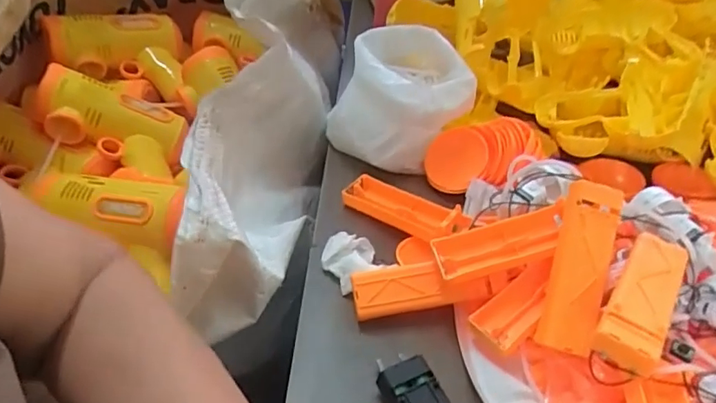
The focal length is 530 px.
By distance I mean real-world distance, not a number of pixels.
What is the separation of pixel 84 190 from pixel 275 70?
7.25 inches

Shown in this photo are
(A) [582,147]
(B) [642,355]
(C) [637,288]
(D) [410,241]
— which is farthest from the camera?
(A) [582,147]

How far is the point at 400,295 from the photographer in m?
0.370

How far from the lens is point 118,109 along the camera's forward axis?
513mm

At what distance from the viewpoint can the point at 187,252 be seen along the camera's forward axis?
1.053ft

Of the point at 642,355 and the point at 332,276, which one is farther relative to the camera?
the point at 332,276

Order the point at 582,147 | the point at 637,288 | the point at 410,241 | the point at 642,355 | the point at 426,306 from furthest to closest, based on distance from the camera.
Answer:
the point at 582,147
the point at 410,241
the point at 426,306
the point at 637,288
the point at 642,355

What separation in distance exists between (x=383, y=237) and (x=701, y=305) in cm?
22.9

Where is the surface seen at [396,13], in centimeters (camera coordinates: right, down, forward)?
(4.3, -20.7, 58.1)

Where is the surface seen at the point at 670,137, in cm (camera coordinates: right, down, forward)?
(26.5, -5.4, 44.7)

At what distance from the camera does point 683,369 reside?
0.298 m

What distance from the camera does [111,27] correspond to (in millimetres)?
572

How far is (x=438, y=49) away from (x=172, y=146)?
27.8cm

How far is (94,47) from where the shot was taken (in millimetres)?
558

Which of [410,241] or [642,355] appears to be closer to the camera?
[642,355]

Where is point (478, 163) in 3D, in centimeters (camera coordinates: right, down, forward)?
(10.5, -3.3, 46.2)

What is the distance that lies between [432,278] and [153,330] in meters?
0.193

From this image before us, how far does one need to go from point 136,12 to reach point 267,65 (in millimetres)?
287

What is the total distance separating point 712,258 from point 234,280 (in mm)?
324

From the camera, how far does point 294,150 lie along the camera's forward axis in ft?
1.659

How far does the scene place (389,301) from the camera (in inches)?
14.57

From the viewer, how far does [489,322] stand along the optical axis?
0.364 meters

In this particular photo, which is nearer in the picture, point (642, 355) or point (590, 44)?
point (642, 355)
